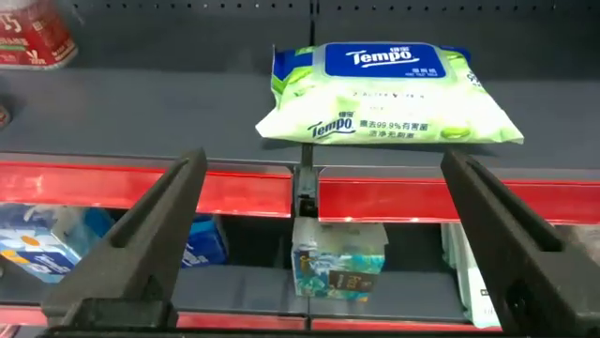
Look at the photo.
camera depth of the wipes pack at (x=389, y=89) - 9.2in
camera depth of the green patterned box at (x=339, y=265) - 17.9in
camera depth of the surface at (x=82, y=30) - 16.4in
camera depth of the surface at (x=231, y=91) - 12.7in
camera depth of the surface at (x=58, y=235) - 18.3in
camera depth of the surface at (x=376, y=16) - 17.0in
